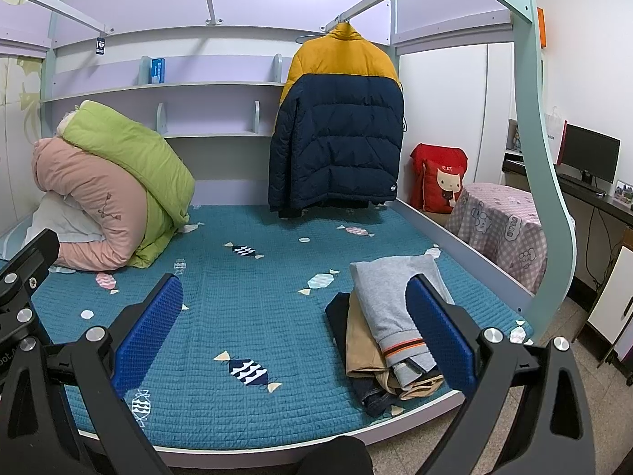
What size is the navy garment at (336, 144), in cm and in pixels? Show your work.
Real size ≈ 51.8 cm
Opposite edges: (334, 199), (339, 74)
Size in the image = √((339 − 334)² + (199 − 74)²) = 125 px
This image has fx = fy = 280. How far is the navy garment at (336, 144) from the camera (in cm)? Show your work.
Distance from the camera = focal length × real size ÷ size in the image = 280 × 51.8 ÷ 125 = 116.0 cm
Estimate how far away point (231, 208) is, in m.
1.379
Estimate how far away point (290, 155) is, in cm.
106.5
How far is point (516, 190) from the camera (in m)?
1.074
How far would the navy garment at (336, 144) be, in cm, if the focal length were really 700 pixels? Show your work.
Distance from the camera = focal length × real size ÷ size in the image = 700 × 51.8 ÷ 125 = 290.1 cm
